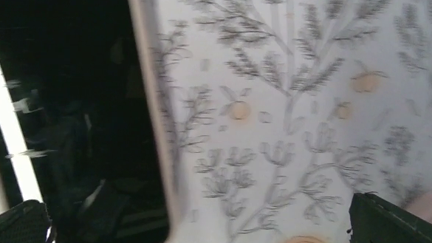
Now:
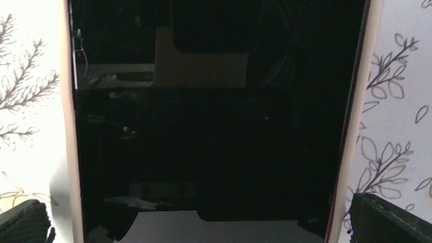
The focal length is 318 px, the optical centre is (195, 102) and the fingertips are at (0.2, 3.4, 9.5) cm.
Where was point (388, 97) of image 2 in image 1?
[180, 58]
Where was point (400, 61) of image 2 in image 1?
[179, 35]
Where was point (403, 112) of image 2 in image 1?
[193, 65]
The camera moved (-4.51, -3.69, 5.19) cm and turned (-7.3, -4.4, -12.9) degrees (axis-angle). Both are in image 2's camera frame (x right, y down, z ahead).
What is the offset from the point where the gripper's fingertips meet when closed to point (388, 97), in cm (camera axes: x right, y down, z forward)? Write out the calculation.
Match in image 1: (180, 58)
Lens distortion: small
Corrected for the turn = (180, 58) rotated by (7.3, 4.4, 12.9) degrees = (219, 16)
Shift in x = 219 − 388 = -169 px
Pixels from centre = 219 − 195 = 24 px
Depth = (focal length × move right − pixels from centre × move ahead) ÷ shift = (318 × (-4.51) − 24 × 5.19) ÷ (-169) = (-1434.18 − 124.56) ÷ (-169) = -1558.74 ÷ (-169) = 9.2 cm
Right of the camera = (x − centre x) × depth ÷ focal length = (388 − 195) × 9.2 ÷ 318 = 5.6 cm
Down from the camera = (y − centre y) × depth ÷ focal length = (97 − 102) × 9.2 ÷ 318 = -0.1 cm
Offset = (right, down, depth) − fingertips = (5.6, -0.1, 9.2) − (0.2, 3.4, 9.5) = (5.4, -3.5, -0.3) cm
Would closing now pinch that exact spot? no
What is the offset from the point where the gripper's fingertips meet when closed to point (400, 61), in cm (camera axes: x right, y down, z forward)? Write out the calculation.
Match in image 1: (179, 35)
Lens distortion: small
Corrected for the turn = (179, 35) rotated by (7.3, 4.4, 12.9) degrees = (224, -8)
Shift in x = 224 − 400 = -176 px
Pixels from centre = 224 − 195 = 29 px
Depth = (focal length × move right − pixels from centre × move ahead) ÷ shift = (318 × (-4.51) − 29 × 5.19) ÷ (-176) = (-1434.18 − 150.51) ÷ (-176) = -1584.69 ÷ (-176) = 9.0 cm
Right of the camera = (x − centre x) × depth ÷ focal length = (400 − 195) × 9.0 ÷ 318 = 5.8 cm
Down from the camera = (y − centre y) × depth ÷ focal length = (61 − 102) × 9.0 ÷ 318 = -1.2 cm
Offset = (right, down, depth) − fingertips = (5.8, -1.2, 9.0) − (0.2, 3.4, 9.5) = (5.6, -4.6, -0.5) cm
Would closing now pinch that exact spot? no
